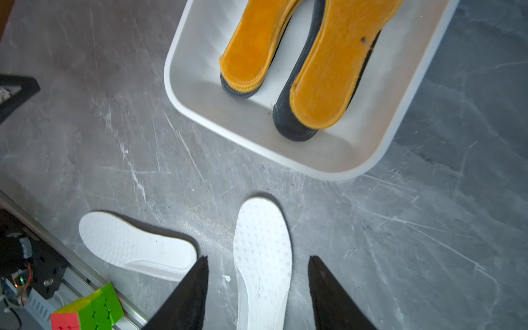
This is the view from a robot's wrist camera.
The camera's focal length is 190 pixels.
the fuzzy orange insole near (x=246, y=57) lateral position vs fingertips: 0.017 metres to the left.
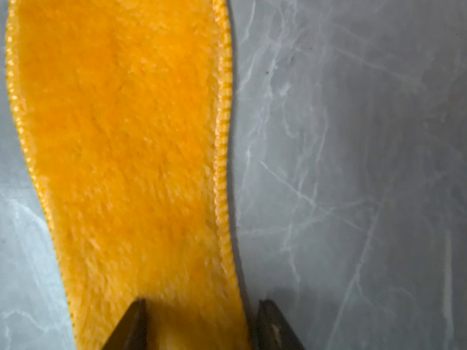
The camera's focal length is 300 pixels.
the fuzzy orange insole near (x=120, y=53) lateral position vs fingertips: 0.031 metres to the left.
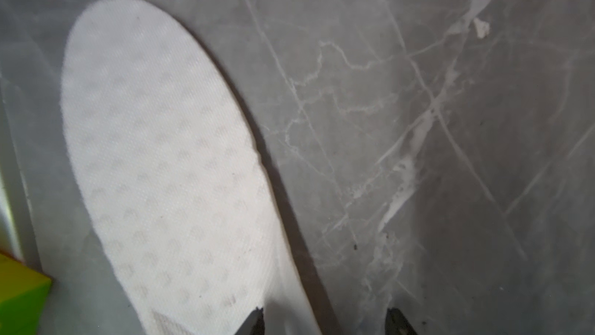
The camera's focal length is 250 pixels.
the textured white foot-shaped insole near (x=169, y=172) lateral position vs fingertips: 0.063 metres to the left.
